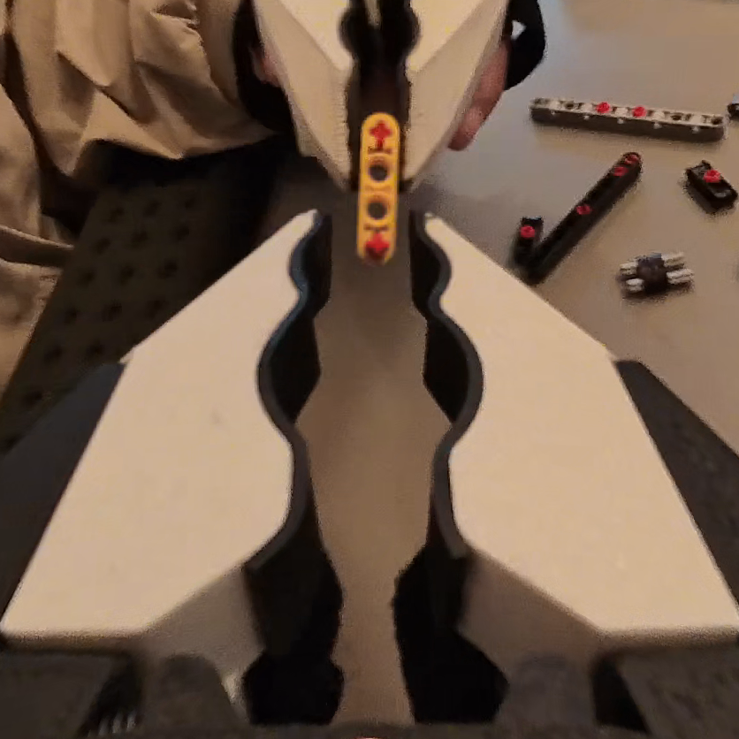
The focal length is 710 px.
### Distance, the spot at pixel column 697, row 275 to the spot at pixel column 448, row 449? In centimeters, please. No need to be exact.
approx. 21 cm

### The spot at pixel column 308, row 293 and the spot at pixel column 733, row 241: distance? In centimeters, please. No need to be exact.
approx. 21 cm

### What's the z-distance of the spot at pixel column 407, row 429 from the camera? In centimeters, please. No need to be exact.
approx. 27 cm

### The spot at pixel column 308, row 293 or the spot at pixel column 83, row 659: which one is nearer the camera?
the spot at pixel column 83, row 659

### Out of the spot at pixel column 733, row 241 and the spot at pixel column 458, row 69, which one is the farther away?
the spot at pixel column 733, row 241

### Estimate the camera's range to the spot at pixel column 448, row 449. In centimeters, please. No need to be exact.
approx. 8 cm

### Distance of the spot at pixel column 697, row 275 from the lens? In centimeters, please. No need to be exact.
approx. 26 cm

